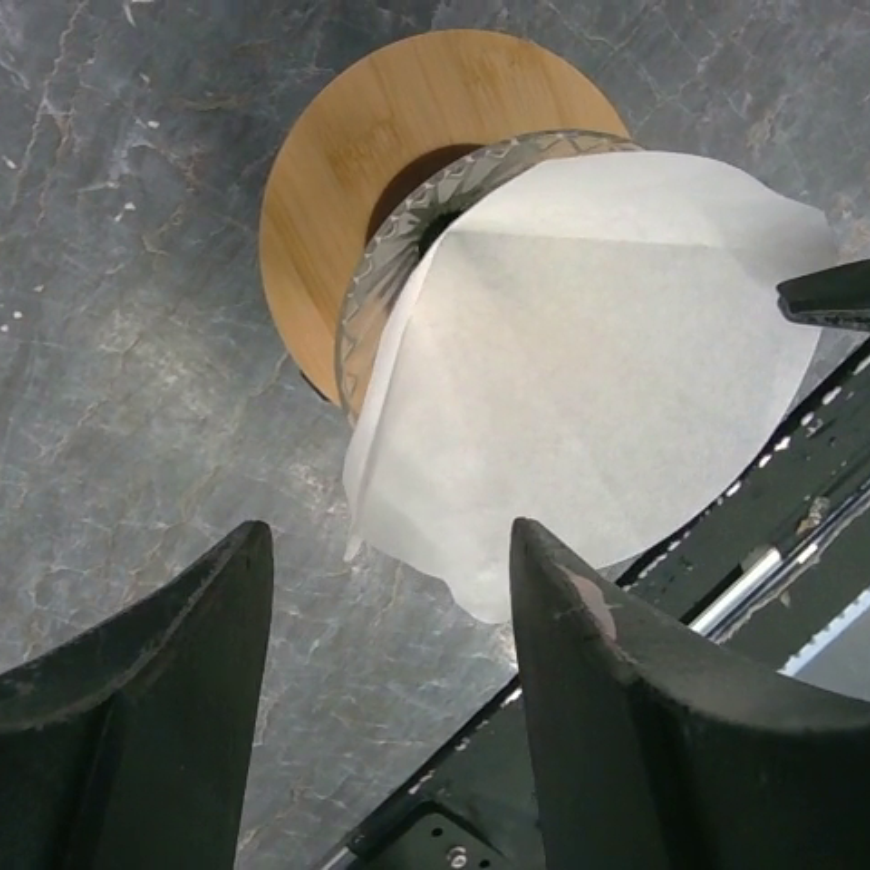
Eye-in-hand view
**Fingertips: closer than 4 centimetres to the paper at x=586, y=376? Return a boolean.**
false

